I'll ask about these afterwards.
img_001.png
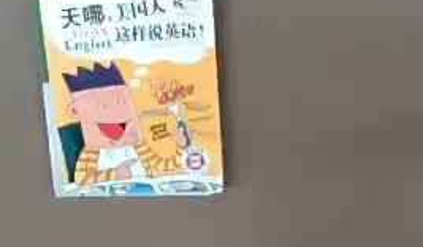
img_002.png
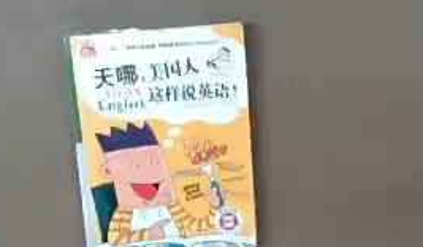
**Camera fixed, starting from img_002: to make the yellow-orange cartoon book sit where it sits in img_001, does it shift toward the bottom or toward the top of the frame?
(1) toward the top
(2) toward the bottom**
(1)

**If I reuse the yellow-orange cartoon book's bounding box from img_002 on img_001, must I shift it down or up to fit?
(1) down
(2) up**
(2)

